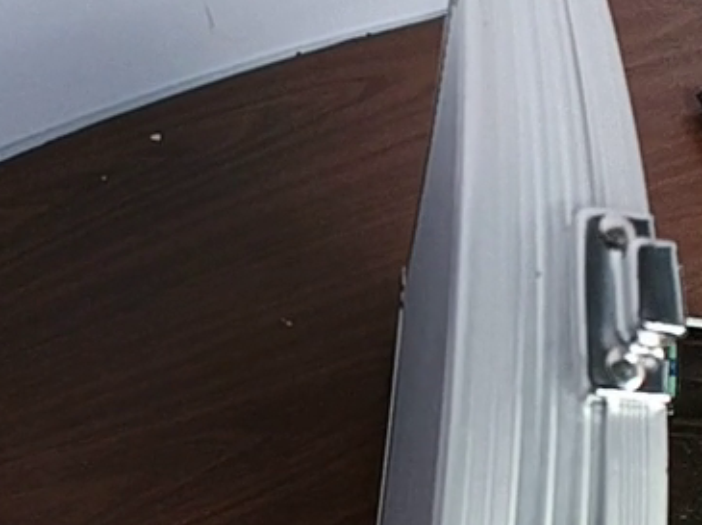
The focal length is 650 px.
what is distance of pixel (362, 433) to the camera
31.9 centimeters
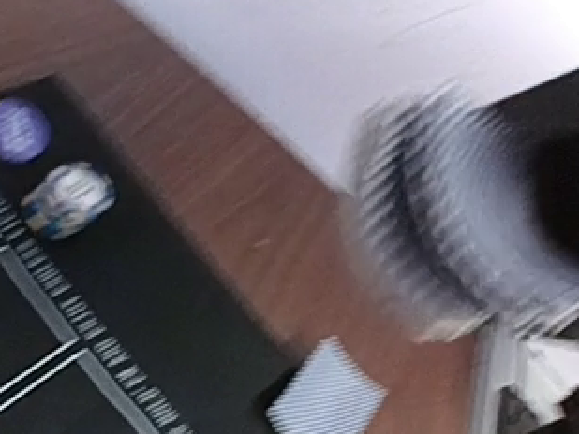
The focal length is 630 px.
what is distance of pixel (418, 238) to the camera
13.7 centimeters
